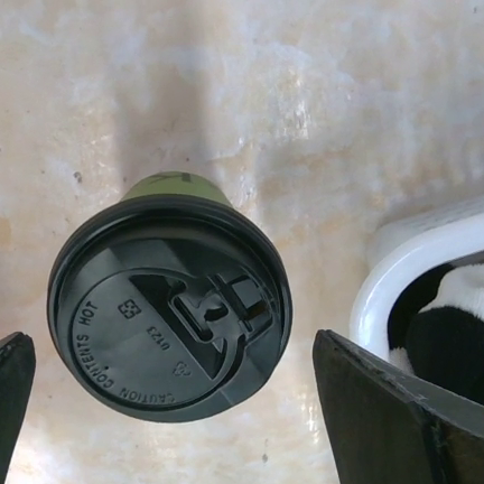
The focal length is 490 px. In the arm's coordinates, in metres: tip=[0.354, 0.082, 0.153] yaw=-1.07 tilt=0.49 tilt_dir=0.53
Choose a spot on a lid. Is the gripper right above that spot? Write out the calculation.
Lid: pixel (171, 308)
Where the gripper would land: (174, 315)
Gap right in the picture ≈ -0.001 m
Gap up in the picture ≈ 0.003 m
Picture right, in the arm's axes = (cos(yaw), sin(yaw)) = (cos(-1.07), sin(-1.07)) = (0.480, -0.877)
Picture up, in the arm's axes = (-sin(yaw), cos(yaw)) = (0.877, 0.480)
Move = gap right · picture right + gap up · picture up = -0.001 · (0.480, -0.877) + 0.003 · (0.877, 0.480) = (0.002, 0.002) m
New position = tip + move = (0.354, 0.082) + (0.002, 0.002) = (0.356, 0.084) m
Distance to move = √(0.002² + 0.002²) = 0.003 m
Lined up (within 0.02 m)? 0.003 < 0.02, so yes
